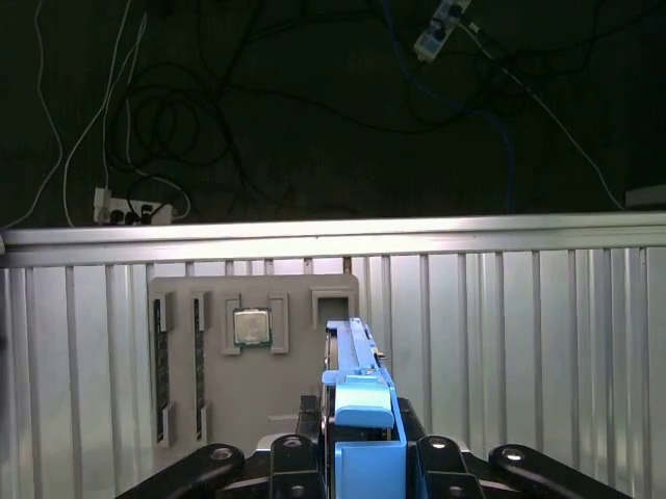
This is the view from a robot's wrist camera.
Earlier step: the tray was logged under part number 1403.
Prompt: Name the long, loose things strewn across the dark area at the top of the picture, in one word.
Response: Cables

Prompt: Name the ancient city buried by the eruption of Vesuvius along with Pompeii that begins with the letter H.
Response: Herculaneum

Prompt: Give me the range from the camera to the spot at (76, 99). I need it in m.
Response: 1.222 meters

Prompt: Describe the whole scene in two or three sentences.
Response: A gripper with black fingers and a bright blue part reaches over a ribbed, silvery surface, where a grey tray holds a small square chip and some dark strips. Beyond the surface's metal edge is a dark area with loose cables and power strips.

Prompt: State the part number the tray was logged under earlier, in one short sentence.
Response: The tray was logged under part number 1403.

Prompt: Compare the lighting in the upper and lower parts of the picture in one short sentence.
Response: The upper part is very dark, while the lower part is much more brightly lit.

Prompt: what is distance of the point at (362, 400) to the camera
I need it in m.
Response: 0.127 meters

